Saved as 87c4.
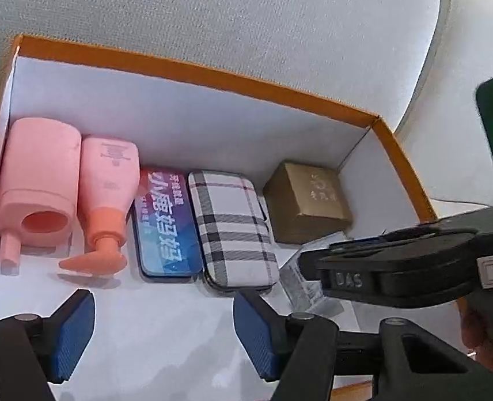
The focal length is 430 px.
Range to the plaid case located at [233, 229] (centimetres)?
About 31.2 centimetres.
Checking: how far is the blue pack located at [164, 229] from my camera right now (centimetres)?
About 29.6 centimetres.
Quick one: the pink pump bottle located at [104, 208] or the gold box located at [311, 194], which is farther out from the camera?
The gold box.
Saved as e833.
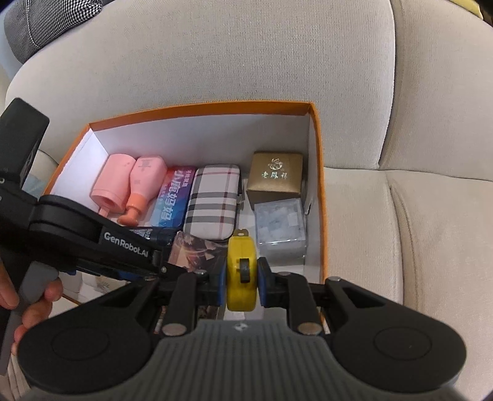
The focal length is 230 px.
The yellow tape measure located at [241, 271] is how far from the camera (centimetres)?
About 11.9 centimetres.
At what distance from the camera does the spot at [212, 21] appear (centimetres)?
About 21.0 centimetres.
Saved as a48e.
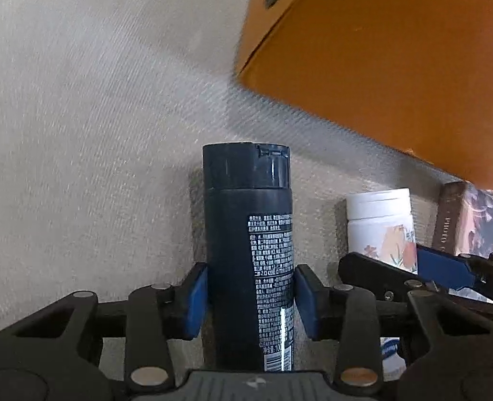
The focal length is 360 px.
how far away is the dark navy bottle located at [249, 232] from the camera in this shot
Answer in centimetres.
About 12.6 centimetres.
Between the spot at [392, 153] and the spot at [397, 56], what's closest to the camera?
The spot at [397, 56].
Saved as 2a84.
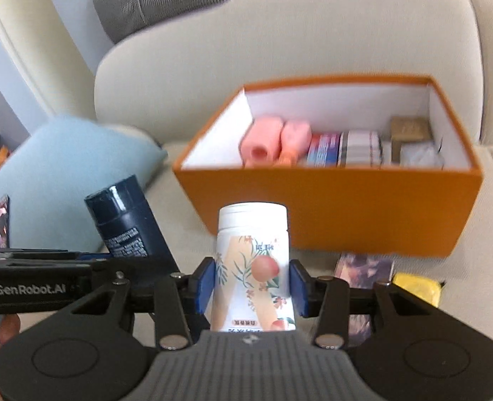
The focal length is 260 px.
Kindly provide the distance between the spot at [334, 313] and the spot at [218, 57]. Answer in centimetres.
About 50.4 centimetres.
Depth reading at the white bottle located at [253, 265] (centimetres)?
About 11.9 centimetres.
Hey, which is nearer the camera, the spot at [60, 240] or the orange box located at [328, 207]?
The orange box located at [328, 207].
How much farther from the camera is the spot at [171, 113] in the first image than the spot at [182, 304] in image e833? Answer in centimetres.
22.9 centimetres.
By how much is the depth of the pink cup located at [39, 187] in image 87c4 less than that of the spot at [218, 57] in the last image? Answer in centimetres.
22.9 centimetres.
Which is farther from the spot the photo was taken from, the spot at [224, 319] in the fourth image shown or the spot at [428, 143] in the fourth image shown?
The spot at [428, 143] in the fourth image shown.
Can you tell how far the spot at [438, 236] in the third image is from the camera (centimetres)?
About 20.5 centimetres.
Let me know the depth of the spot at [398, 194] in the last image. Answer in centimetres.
About 18.8 centimetres.
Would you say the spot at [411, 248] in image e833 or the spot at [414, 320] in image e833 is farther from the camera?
The spot at [411, 248] in image e833.
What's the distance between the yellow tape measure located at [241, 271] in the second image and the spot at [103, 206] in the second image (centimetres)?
About 27.8 centimetres.
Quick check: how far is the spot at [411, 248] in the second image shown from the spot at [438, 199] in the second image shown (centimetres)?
About 12.7 centimetres.
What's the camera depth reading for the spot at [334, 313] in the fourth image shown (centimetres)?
About 6.9 centimetres.
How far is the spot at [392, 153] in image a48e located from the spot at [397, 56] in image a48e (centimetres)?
About 9.2 centimetres.
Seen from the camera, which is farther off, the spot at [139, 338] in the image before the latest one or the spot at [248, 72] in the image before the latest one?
The spot at [248, 72] in the image before the latest one.
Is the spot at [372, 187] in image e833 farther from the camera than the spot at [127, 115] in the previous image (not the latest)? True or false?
True.
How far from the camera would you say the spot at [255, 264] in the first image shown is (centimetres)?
About 30.7 centimetres.
